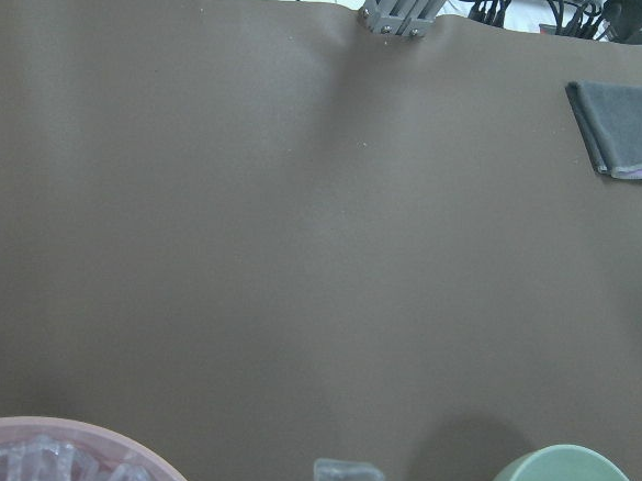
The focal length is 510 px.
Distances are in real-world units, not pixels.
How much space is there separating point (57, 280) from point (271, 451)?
18.1 centimetres

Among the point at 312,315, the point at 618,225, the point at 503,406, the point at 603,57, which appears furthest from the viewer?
the point at 603,57

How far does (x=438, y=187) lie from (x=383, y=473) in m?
0.252

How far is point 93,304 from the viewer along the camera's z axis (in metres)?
0.334

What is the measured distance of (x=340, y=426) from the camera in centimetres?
36.1

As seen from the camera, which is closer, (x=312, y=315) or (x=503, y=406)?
(x=312, y=315)

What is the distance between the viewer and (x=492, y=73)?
560mm

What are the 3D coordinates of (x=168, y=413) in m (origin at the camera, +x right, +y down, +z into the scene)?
(-0.098, 0.111, 0.325)

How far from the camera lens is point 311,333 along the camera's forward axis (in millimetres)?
379

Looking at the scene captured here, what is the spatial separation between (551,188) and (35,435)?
1.617 feet

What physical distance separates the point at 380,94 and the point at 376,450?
0.317 metres

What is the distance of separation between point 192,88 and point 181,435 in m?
0.269

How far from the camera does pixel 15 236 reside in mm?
333

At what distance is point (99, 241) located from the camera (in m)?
0.350

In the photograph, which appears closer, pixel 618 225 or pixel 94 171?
pixel 94 171

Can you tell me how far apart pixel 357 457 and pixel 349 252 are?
155mm

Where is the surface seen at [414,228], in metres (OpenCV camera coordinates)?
(0.081, -0.010, 0.447)

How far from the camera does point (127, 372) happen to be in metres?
0.325

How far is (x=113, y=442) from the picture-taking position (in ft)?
0.740

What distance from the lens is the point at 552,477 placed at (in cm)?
37.4

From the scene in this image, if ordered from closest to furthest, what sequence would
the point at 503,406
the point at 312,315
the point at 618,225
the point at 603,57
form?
the point at 312,315, the point at 503,406, the point at 618,225, the point at 603,57

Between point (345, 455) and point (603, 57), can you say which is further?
point (603, 57)

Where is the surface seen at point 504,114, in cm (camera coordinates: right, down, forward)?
(19.3, -13.2, 54.2)
